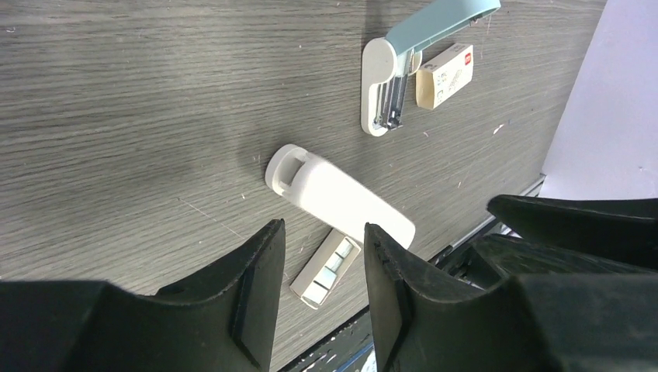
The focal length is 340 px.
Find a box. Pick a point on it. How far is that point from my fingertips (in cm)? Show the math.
Where the fingertips would meet: pixel (323, 228), depth ≈ 14.9 cm
Box: pixel (444, 74), depth ≈ 24.5 cm
Ahead = object depth - fingertip depth = 24.5 - 14.9 = 9.6 cm
Right of the fingertips ≈ 8.7 cm
Down from the fingertips ≈ -10.2 cm
Total distance = sqrt(ahead^2 + right^2 + down^2) = sqrt(9.6^2 + 8.7^2 + (-10.2)^2) = 16.5 cm
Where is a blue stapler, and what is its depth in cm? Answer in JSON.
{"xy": [391, 60], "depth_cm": 19.0}
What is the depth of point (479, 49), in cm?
29.8
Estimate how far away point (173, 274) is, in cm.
17.4
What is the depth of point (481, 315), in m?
0.04
